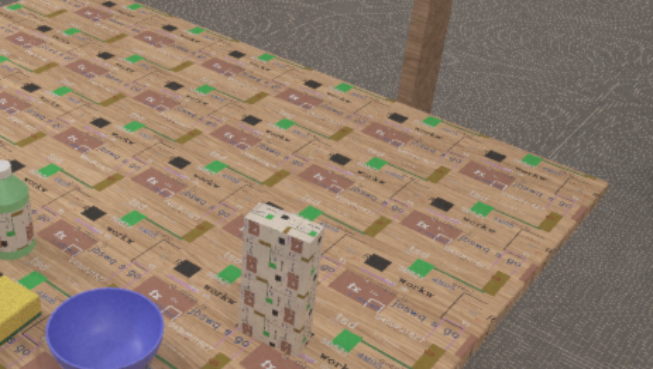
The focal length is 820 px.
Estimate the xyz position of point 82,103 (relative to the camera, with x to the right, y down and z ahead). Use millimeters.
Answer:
(-465, -155, 1524)

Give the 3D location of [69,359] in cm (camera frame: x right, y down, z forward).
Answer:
(-31.7, 21.8, 97.9)

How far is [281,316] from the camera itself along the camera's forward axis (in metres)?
1.02

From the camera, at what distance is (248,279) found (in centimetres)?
101.4

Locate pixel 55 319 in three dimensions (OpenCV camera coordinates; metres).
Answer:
(-0.336, 0.168, 0.984)

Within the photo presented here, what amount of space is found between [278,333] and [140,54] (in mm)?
892

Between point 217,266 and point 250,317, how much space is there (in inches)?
5.90

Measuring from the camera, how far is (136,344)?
3.352 feet

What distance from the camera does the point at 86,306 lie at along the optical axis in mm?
1024

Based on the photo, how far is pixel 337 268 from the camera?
1202 millimetres

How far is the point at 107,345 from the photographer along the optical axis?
101.7cm

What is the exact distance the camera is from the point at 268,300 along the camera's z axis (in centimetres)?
101.6

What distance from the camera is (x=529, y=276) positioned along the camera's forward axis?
4.053 feet

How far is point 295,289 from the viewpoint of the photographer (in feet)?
3.23
